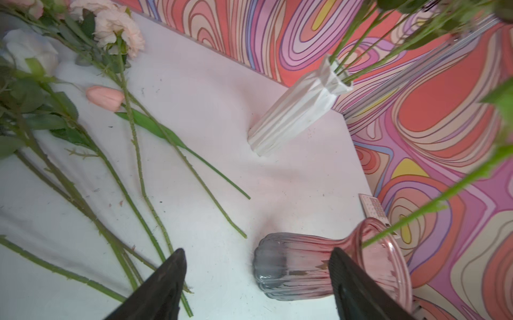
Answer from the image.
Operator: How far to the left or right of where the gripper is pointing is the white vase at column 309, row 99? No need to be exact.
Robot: From here, 93 millimetres to the right.
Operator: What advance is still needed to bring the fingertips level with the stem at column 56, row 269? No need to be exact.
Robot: Around 71 millimetres to go.
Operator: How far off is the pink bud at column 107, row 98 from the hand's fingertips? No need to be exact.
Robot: Roughly 330 millimetres.
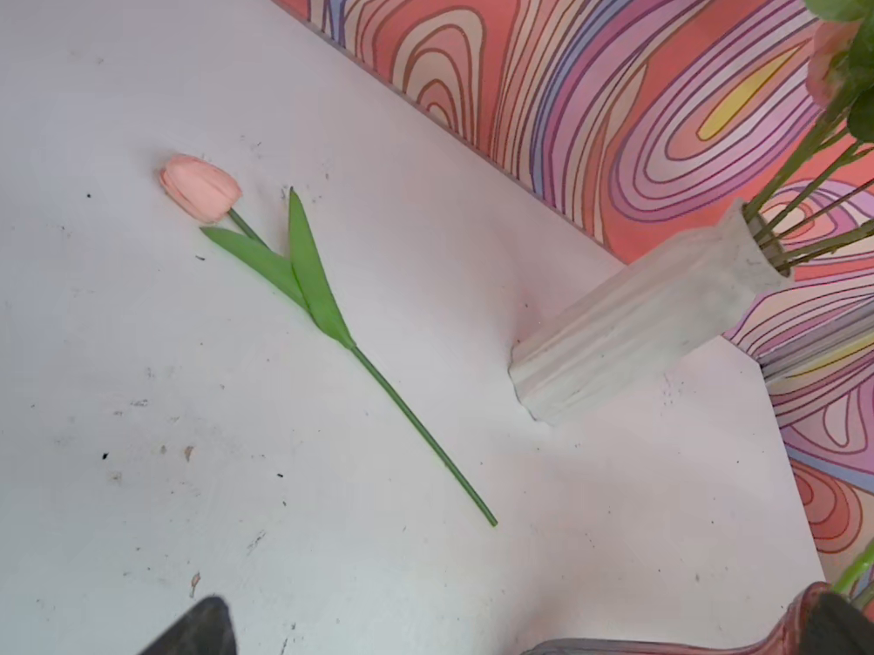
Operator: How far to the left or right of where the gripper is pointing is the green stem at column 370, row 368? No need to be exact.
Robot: From here, 103 millimetres to the left.
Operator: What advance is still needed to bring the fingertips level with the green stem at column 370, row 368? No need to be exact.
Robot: Around 301 millimetres to go.
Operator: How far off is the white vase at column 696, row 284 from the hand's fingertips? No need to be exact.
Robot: Roughly 357 millimetres.
